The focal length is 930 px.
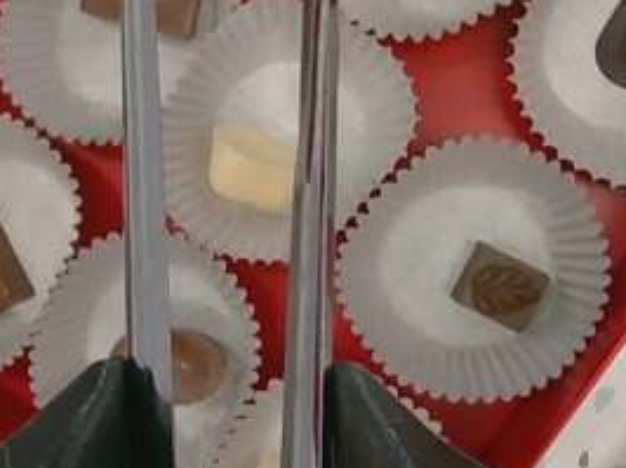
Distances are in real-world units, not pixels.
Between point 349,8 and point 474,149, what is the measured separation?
55 millimetres

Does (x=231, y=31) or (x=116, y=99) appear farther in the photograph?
(x=116, y=99)

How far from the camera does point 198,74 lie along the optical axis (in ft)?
0.911

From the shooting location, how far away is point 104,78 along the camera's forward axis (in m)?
0.301

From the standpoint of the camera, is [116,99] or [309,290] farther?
[116,99]

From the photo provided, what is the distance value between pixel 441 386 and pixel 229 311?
0.067 m

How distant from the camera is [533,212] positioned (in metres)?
0.282

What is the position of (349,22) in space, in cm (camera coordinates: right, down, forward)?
(1.0, -6.1, 27.1)

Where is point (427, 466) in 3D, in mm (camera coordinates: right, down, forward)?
(12, 25, 98)

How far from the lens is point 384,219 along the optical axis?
0.274 m

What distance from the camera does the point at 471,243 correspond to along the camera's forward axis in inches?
11.44

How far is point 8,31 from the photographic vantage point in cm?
27.8

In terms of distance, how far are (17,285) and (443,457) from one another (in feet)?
0.739

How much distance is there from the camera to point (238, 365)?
28.0 centimetres

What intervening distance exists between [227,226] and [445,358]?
77 mm

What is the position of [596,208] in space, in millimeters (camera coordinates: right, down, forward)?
(82, -7, 278)

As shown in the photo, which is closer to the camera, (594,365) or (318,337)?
(318,337)

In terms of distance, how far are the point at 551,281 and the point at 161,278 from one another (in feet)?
0.535

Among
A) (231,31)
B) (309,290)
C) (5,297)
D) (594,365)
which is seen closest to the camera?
(309,290)

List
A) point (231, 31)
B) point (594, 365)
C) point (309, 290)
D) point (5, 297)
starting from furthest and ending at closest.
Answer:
point (5, 297) > point (231, 31) > point (594, 365) > point (309, 290)

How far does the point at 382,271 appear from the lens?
0.923 feet

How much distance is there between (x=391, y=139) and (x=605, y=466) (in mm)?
122

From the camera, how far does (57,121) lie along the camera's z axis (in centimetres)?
28.6
